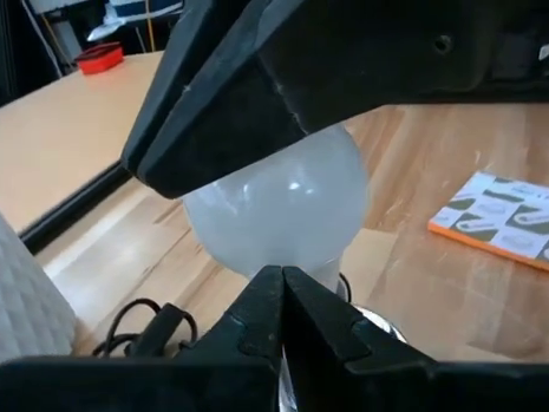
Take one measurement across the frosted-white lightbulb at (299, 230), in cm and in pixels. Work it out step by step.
True span ~ 5.0 cm
Edge pixels: (225, 266), (367, 198)
Span in the image = sqrt((367 - 225)**2 + (266 - 198)**2) = 157 px
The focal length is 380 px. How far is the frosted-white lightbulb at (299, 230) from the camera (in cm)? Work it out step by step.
Distance from the camera = focal length * true span / span in the image = 380 * 5.0 / 157 = 12.1 cm
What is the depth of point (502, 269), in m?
0.228
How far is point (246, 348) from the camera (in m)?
0.060
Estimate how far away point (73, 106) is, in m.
0.852
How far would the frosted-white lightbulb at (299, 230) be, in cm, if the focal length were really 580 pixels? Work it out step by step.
Distance from the camera = focal length * true span / span in the image = 580 * 5.0 / 157 = 18.5 cm
